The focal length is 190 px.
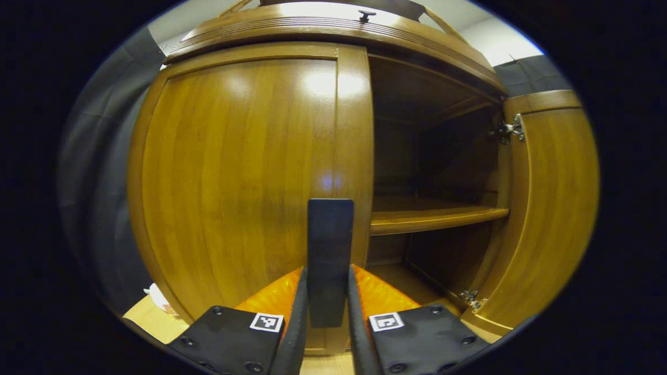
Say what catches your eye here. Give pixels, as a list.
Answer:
- double-door shoe cabinet [324,26]

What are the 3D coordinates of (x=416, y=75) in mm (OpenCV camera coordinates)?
(117, -175, 185)

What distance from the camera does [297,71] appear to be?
13.4 centimetres

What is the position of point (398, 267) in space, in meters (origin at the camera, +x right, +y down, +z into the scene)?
(0.223, 0.306, 0.530)

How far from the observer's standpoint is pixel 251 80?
12.7 cm

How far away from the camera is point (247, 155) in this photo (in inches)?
5.43

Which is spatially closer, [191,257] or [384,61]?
[191,257]

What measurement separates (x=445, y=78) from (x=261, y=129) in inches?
9.87

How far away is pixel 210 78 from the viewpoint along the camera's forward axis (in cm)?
11.7

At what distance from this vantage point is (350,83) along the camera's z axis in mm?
144

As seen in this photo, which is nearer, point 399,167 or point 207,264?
point 207,264

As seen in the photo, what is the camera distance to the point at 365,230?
6.17 inches

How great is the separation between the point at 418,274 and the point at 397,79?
0.572 metres

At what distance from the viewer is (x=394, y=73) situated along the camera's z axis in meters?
0.193

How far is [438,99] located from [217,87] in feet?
1.115

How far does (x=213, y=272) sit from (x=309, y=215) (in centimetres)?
13.6

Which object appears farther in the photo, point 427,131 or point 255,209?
point 427,131

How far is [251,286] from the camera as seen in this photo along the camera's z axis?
146 mm
